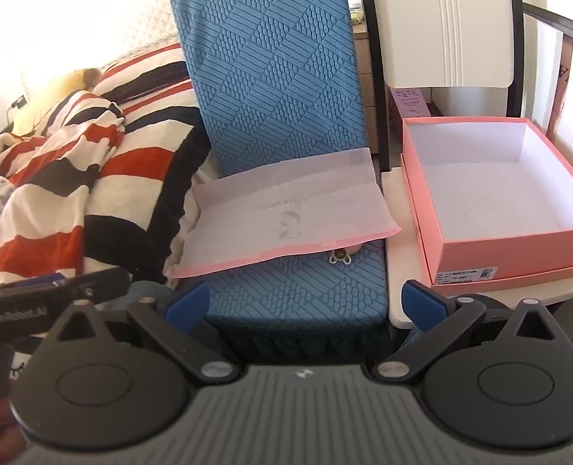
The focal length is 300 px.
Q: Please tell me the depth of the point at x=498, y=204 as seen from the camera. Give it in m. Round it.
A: I'd say 0.44 m.
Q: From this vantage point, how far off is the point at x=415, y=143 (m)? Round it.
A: It's about 0.53 m away.
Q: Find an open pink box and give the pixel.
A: x=504, y=199
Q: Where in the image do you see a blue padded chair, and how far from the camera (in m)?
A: x=272, y=82, 0.55 m
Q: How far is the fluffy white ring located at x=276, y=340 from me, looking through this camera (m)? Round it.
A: I don't see the fluffy white ring anywhere in the frame.
